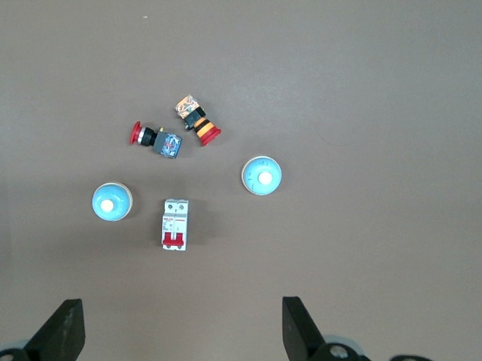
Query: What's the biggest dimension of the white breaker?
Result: Estimated 3.1 inches.
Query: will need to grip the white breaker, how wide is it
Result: It measures about 1.4 inches.
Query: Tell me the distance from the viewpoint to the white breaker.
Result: Around 19.9 inches.
